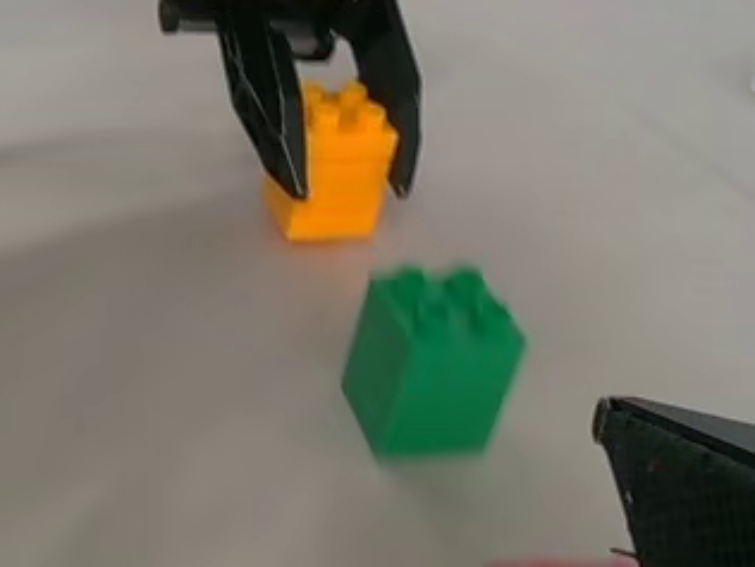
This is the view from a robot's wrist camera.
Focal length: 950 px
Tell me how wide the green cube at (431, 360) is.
Approximately 4.7 cm.

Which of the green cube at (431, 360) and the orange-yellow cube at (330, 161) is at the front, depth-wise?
The green cube.

